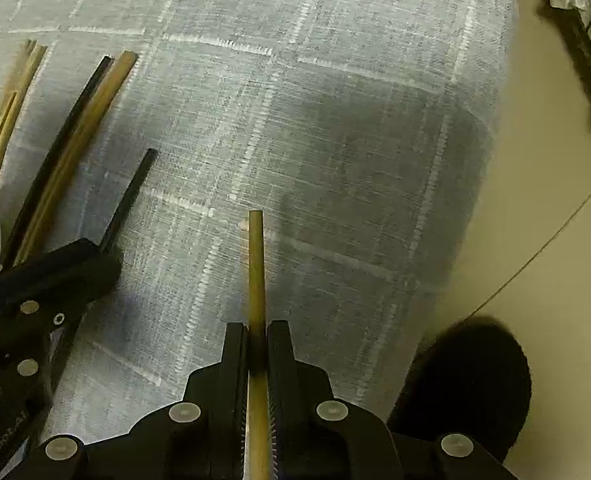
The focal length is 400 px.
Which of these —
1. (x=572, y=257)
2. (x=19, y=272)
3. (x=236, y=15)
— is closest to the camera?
(x=19, y=272)

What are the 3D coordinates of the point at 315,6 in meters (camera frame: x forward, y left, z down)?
(0.153, -0.010, -0.101)

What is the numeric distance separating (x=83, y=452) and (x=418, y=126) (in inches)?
5.68

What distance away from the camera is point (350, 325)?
141 mm

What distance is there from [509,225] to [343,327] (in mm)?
314

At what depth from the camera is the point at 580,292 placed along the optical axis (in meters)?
0.354

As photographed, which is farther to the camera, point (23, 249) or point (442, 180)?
point (23, 249)

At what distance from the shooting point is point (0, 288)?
11.8cm

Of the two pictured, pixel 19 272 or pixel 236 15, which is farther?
pixel 236 15

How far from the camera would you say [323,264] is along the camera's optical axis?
145 millimetres

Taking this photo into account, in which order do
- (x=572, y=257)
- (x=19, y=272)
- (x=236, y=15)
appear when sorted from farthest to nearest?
(x=572, y=257) > (x=236, y=15) > (x=19, y=272)

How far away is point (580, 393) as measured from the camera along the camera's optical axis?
34.2 cm

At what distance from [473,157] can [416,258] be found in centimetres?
4.5

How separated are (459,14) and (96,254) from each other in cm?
18.4

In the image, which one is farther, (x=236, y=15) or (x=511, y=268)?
(x=511, y=268)

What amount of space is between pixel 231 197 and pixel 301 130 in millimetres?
37

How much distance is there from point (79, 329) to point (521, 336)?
39.4 centimetres

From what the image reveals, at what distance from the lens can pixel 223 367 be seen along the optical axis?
3.79 inches

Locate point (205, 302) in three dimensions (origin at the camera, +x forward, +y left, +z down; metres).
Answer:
(0.151, 0.034, 0.024)

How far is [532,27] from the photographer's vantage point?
376mm

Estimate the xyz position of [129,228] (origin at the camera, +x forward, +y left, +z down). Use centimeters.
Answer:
(16.1, 7.0, -0.5)

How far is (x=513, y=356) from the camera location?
343 millimetres

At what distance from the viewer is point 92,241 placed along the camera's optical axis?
0.537ft
